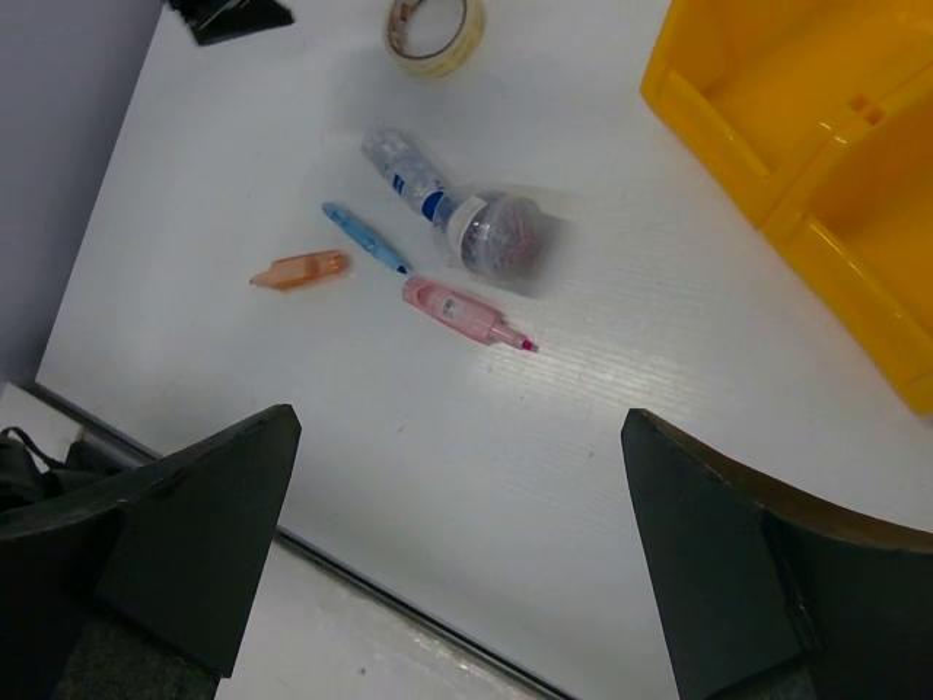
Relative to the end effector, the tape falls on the left.
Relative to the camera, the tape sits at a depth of 460 mm.
